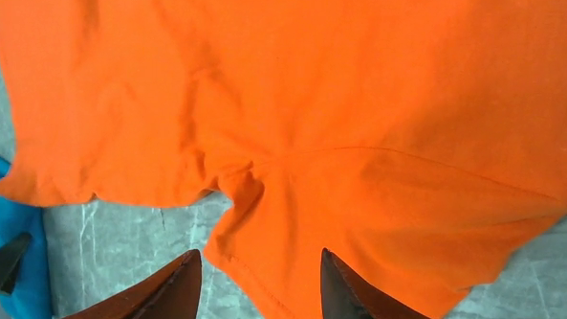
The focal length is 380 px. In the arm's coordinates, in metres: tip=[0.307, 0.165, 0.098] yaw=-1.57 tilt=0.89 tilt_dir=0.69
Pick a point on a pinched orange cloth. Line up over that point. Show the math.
Pinched orange cloth: pixel (384, 126)
Spot straight below the gripper: (351, 221)
Offset right in the image ≈ 0.014 m
Offset up in the image ≈ 0.051 m
Image right, in the arm's axes = (cos(yaw), sin(yaw)) = (cos(-1.57), sin(-1.57)) = (0.001, -1.000)
Image up, in the arm's axes = (-sin(yaw), cos(yaw)) = (1.000, 0.001)
Move = offset right * image right + offset up * image up = 0.014 * (0.001, -1.000) + 0.051 * (1.000, 0.001) = (0.051, -0.014) m
New position = tip + move = (0.307, 0.165) + (0.051, -0.014) = (0.358, 0.151) m
Distance to move = sqrt(0.051^2 + (-0.014)^2) = 0.053 m
Lined up to begin with (within 0.02 m)? 0.053 >= 0.02, so no
